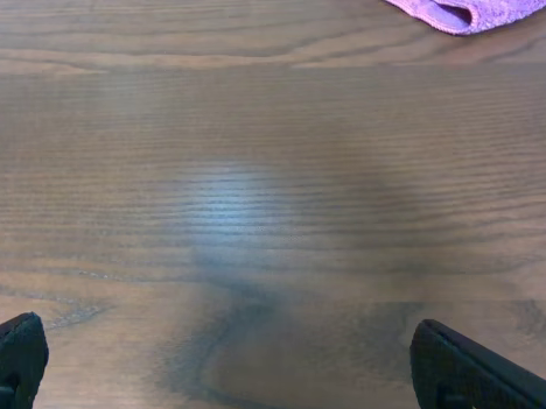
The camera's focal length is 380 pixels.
Relative to my fingertips, how far to the side is the purple cloth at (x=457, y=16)?
A: 7 inches right B: 7 inches left
-> A: 7 inches right
Project the fingertip-to-purple cloth vector onto the approach axis: how long is it?
A: 10 inches B: 38 inches C: 20 inches
-> A: 10 inches
